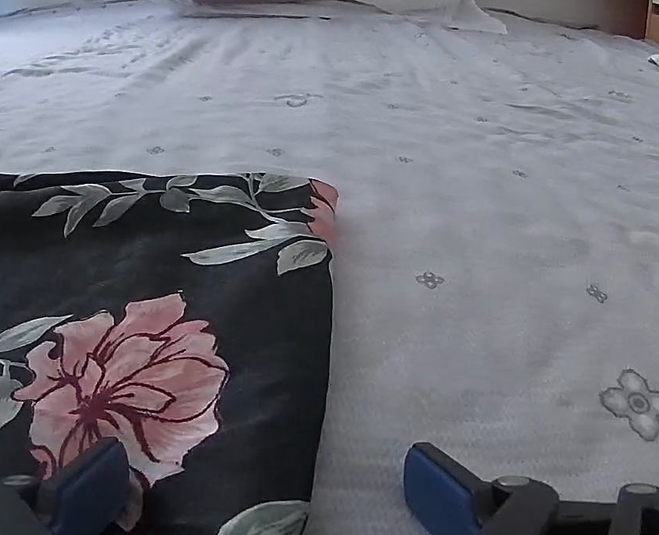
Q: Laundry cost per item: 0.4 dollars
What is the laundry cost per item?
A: The laundry cost is 0.4 dollars per item.
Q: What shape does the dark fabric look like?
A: The visible part looks roughly rectangular.
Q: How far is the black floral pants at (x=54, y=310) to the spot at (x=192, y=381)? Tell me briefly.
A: Roughly 74 millimetres in a straight line.
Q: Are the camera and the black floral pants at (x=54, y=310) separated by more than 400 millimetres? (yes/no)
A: No.
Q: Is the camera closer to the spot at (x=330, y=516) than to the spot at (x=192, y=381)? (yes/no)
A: Yes.
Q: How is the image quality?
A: The image is somewhat soft and grainy, with muted daylight-like lighting.
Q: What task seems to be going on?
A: A gripper seems to be handling or folding a piece of fabric on a bed.
